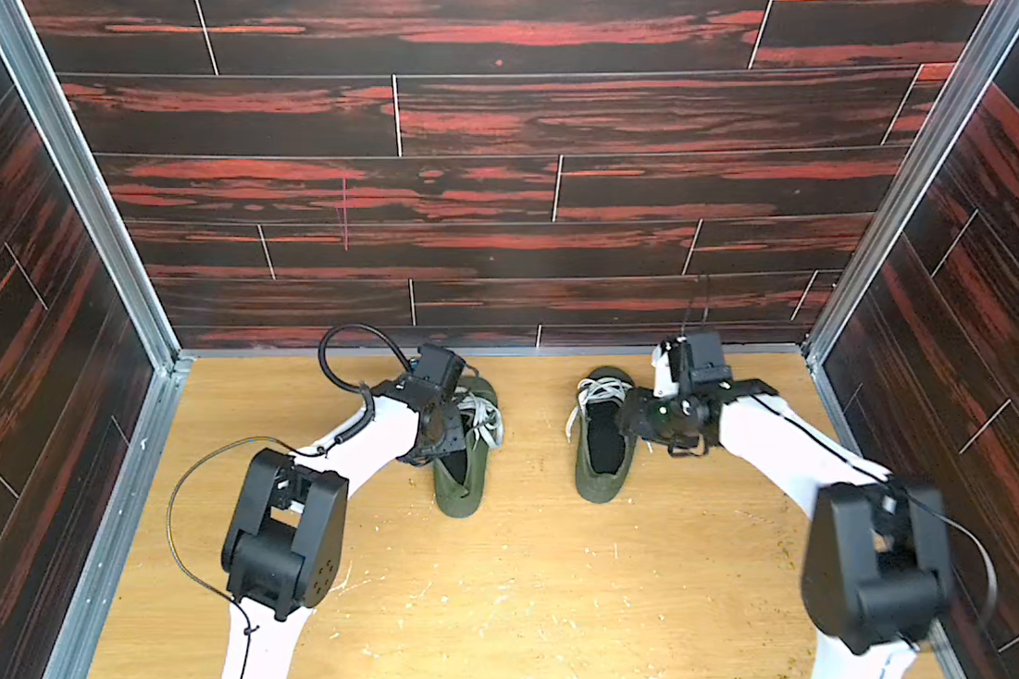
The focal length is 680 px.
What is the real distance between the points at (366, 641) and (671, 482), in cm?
51.2
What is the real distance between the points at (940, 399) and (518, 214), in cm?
64.7
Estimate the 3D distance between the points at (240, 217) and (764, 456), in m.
0.813
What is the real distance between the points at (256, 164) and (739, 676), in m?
0.949
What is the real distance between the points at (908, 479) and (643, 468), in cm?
51.7
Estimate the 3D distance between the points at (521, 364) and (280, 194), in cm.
48.7
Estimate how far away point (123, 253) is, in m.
1.063
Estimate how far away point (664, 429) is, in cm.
86.4
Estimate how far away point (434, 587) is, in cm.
94.4
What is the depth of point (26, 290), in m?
0.876
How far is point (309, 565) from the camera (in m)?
0.593
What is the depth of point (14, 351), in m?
0.849
